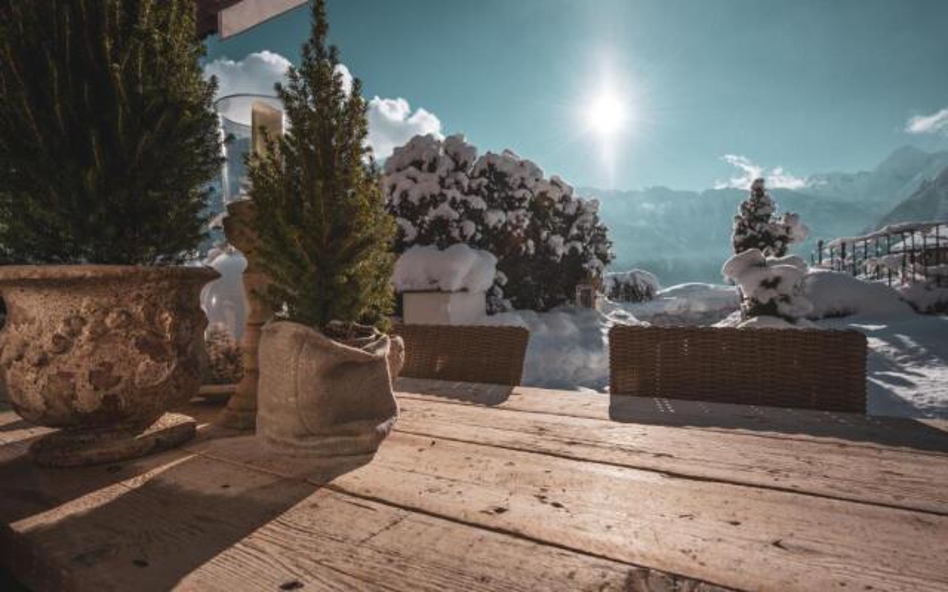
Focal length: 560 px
[INFO] the burlap sack planter seen at (326, 389) distance to camera: 0.61 metres.
[INFO] distance from camera to the stone planter base seen at (111, 443): 0.63 metres.
[INFO] camera-to-point at (21, 182) distance: 0.62 metres.
[INFO] the point at (314, 86) distance to camera: 0.69 metres.
